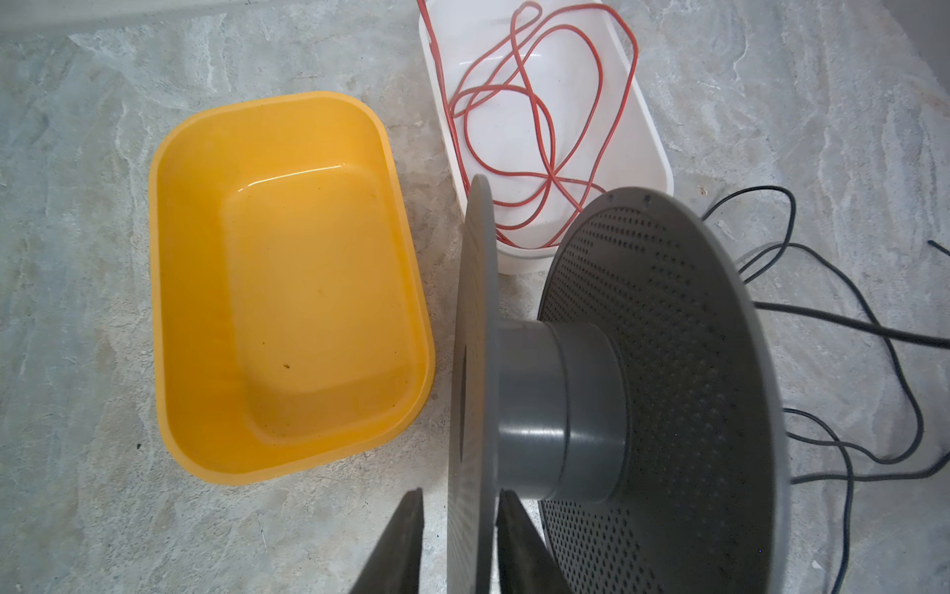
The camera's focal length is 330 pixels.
1. Measured from the gripper's fingertips, which is farther: the white bin at pixel (653,154) or the grey perforated spool at pixel (560,406)?
The white bin
2. In terms of the image's left and right, which way does the white bin at pixel (653,154) go to reach the yellow bin at pixel (287,282)?
Left
3. quick depth q: does the grey perforated spool at pixel (560,406) need to go farther from the cam or closer to the cam to get to the yellow bin at pixel (287,282)?
Farther
4. If the robot picked up the white bin at pixel (653,154), which way would it have to carry it in the image to reach the yellow bin at pixel (287,282), down or up?
Down
